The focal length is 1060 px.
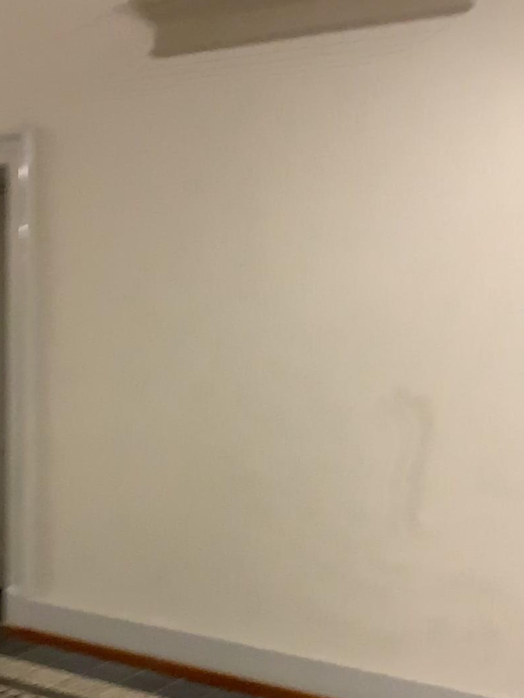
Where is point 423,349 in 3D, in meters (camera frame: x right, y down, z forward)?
(0.63, 0.01, 4.21)

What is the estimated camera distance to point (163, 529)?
4.84 m

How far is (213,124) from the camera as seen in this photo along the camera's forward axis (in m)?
4.69

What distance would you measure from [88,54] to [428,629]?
118 inches

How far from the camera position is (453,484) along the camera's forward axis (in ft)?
13.6

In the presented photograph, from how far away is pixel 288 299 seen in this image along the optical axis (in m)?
4.50

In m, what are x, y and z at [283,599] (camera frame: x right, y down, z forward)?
(0.09, 1.08, 4.53)

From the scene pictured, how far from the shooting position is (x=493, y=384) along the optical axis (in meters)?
4.07

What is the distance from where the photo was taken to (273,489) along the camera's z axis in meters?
4.54

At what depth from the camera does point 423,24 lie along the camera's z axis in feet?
13.8

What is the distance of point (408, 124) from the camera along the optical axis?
4.24m

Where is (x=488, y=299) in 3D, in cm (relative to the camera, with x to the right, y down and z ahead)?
(84, -18, 408)

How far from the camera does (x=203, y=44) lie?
470 centimetres
